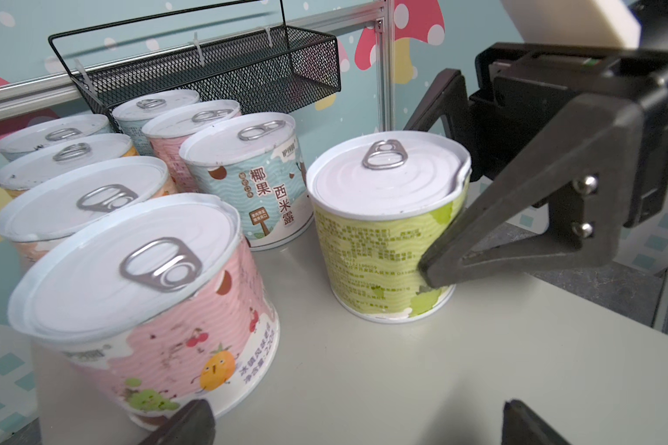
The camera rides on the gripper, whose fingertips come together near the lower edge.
[request] In the wrist camera, up or down from the end effector centerline, how far is the lid near 393,175? Use cm. No need to be exact. Count up as positive.
[reply] 6
[request] to reach the white-lidded can near 132,115 the gripper should move how much each direction in its frame
Use cm. No need to be exact. Positive means right and up and forward.
[reply] (-19, 7, 22)
[request] Sideways, where's the lid near 393,175 compared to the fingertips? Use cm. No need to be exact. Count right as positive.
[reply] 2
[request] What's the z-distance of the lid near 393,175 from the camera? Use cm. No need to be exact.
[reply] 13
[request] Does reaching the pink can near 143,298 mean moving the hand left or right?
[reply] left
[request] Looking at this wrist-camera photo, should the end effector go up or down to be pointed right at the pink can near 143,298?
[reply] up
